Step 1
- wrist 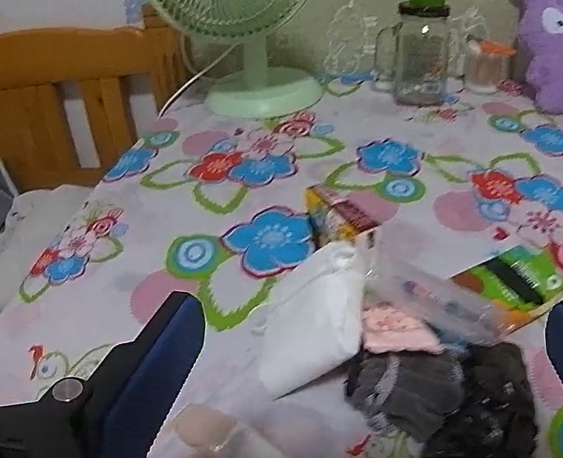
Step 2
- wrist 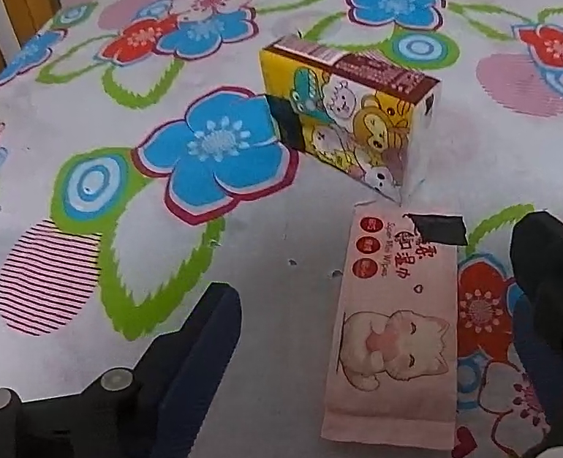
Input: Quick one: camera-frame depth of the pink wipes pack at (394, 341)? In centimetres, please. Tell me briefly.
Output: Close to 13.5 cm.
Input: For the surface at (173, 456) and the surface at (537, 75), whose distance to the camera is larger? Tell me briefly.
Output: The surface at (537, 75), I'd say.
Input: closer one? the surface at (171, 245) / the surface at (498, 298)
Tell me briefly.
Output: Closer: the surface at (498, 298)
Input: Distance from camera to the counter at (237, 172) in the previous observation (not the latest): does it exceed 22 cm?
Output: Yes.
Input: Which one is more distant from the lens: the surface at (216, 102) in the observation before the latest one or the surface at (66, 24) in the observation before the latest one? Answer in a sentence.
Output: It would be the surface at (66, 24) in the observation before the latest one.
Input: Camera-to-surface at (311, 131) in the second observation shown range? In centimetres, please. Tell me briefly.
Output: Close to 18.9 cm.
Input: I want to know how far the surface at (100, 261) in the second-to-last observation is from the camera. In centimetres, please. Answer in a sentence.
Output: I'd estimate 37.4 cm.
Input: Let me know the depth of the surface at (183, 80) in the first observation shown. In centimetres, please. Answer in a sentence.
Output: I'd estimate 72.7 cm.
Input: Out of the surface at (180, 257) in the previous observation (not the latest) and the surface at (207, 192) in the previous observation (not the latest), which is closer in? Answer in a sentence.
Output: That would be the surface at (180, 257) in the previous observation (not the latest).
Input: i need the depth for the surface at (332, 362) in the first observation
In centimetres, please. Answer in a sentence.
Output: That's 22.6 cm.
